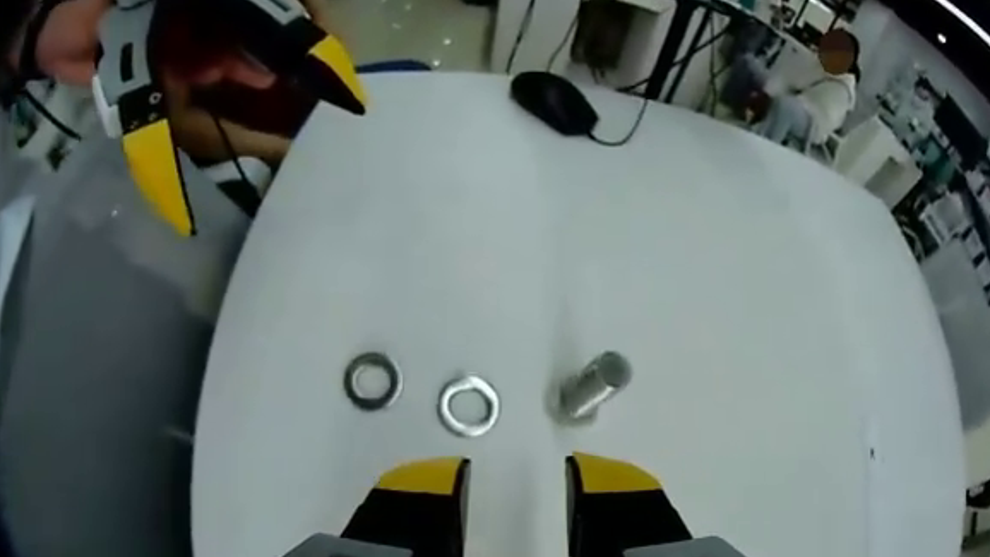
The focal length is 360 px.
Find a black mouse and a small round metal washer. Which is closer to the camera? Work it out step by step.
Black mouse: at (545, 95), depth ≈ 33.7 cm
Small round metal washer: at (468, 384), depth ≈ 20.9 cm
Compare the depths: 20.9 < 33.7
Closer to the camera: small round metal washer
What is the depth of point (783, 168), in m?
0.41
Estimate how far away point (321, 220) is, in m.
0.26
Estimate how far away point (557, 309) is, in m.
0.24
